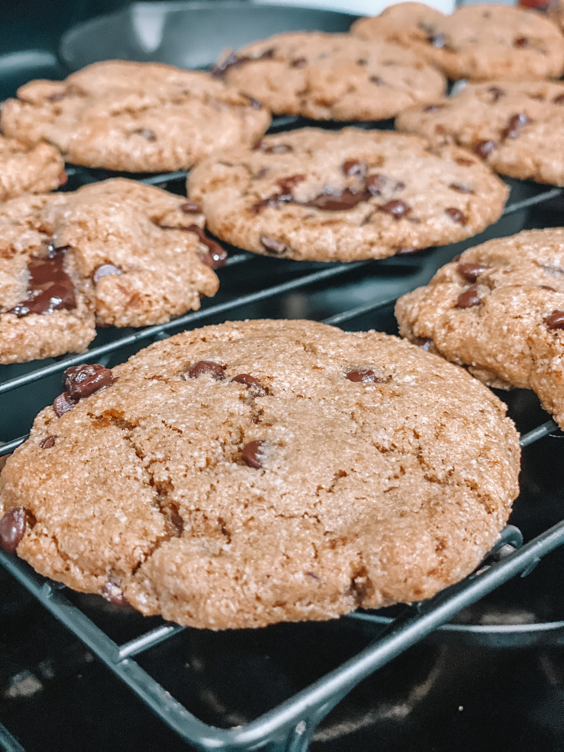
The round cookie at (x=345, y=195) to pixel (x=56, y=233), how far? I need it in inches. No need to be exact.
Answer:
approx. 3 in
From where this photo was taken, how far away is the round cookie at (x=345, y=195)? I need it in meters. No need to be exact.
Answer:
approx. 0.28 m
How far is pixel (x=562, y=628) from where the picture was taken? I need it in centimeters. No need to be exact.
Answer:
approx. 20 cm
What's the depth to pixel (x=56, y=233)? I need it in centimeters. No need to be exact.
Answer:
approx. 26 cm
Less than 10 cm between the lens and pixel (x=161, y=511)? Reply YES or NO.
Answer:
NO
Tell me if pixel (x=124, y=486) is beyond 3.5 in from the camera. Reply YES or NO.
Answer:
YES
